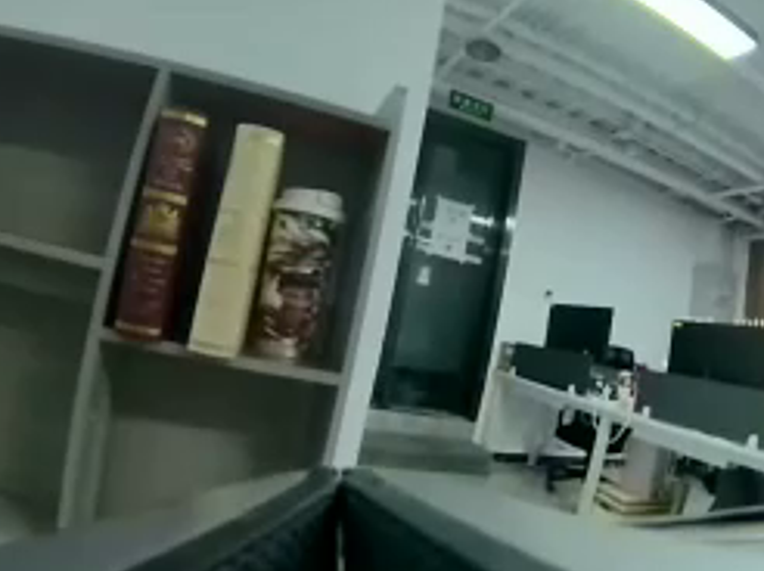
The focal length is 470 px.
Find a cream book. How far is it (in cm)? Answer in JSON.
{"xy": [228, 290], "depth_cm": 42.4}
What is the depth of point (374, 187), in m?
0.51
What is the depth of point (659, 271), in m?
3.81
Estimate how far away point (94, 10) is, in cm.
56.9
